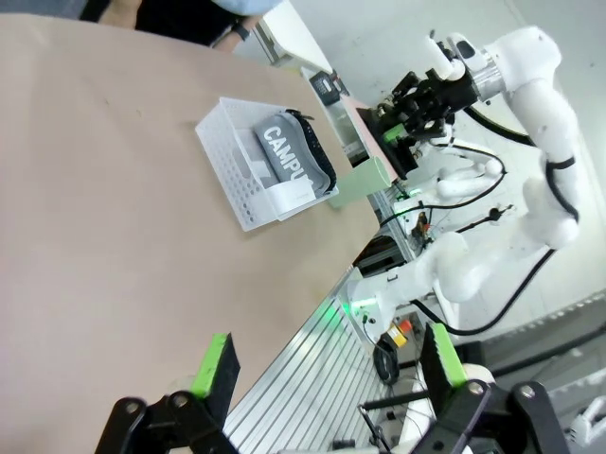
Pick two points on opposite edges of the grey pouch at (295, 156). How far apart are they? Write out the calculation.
True size ~ 10.6 cm
Edge pixels: (273, 167), (319, 145)
Size in pixels = sqrt((319 - 273)**2 + (167 - 145)**2) = 51 px
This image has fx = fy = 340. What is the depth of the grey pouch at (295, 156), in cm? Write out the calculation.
Distance = focal length * true size / size in pixels = 340 * 10.6 / 51 = 70.7 cm
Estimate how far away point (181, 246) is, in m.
0.425
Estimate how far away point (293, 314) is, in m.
0.569
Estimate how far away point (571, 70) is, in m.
1.994
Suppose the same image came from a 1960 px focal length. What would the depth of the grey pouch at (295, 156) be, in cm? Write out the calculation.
Distance = focal length * true size / size in pixels = 1960 * 10.6 / 51 = 407.4 cm
